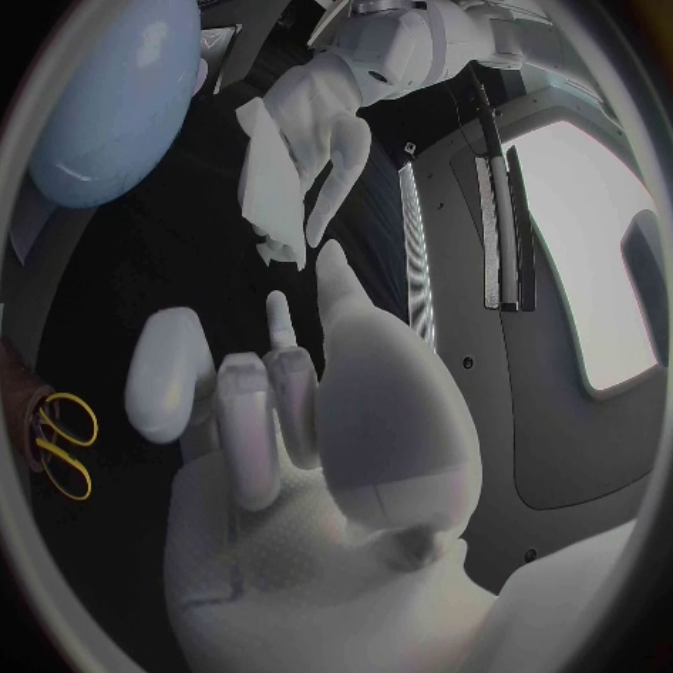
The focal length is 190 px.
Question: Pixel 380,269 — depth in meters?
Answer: Its depth is about 1.37 m.

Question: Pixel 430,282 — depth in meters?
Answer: Its depth is about 1.57 m.

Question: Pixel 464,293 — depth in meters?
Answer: Its depth is about 1.30 m.

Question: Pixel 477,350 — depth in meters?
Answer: Its depth is about 1.13 m.

